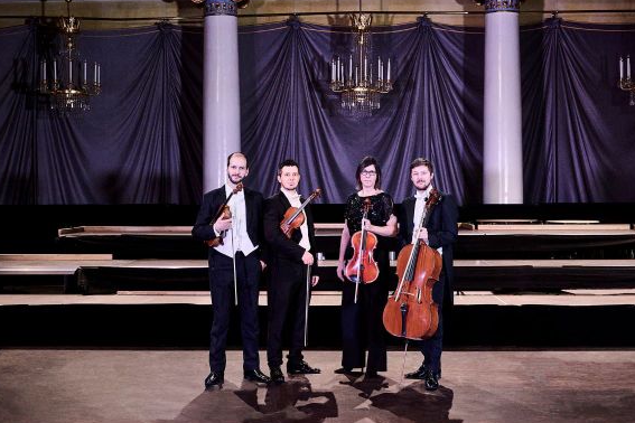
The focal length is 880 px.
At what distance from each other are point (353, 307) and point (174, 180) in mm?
7005

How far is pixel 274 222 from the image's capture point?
5.26 metres

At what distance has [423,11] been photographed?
11898mm

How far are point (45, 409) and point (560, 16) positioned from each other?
9.42 meters

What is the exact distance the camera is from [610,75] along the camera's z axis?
11.8 m

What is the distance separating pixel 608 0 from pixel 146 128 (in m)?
6.57

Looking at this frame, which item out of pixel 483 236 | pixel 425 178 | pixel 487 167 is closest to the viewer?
pixel 425 178

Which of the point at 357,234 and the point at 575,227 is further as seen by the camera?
the point at 575,227

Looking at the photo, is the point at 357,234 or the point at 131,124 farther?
the point at 131,124

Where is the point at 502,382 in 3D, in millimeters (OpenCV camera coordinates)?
(1113, 1029, 5320)

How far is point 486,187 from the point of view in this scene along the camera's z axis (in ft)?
36.2

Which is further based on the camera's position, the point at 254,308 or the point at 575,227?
the point at 575,227

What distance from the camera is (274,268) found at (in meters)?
5.35

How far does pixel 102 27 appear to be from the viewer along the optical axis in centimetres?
1219

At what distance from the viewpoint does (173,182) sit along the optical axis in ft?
39.6

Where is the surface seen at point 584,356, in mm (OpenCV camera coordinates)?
(1867, 1016, 6192)

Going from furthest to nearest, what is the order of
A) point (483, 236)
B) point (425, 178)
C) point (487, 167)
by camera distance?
1. point (487, 167)
2. point (483, 236)
3. point (425, 178)

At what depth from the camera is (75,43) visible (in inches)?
444

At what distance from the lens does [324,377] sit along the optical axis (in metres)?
5.49

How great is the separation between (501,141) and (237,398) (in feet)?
22.2

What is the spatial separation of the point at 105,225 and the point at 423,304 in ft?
21.8

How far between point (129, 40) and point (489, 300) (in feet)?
22.8

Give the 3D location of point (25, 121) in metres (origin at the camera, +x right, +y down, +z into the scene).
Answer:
(-3.98, -1.23, 12.00)
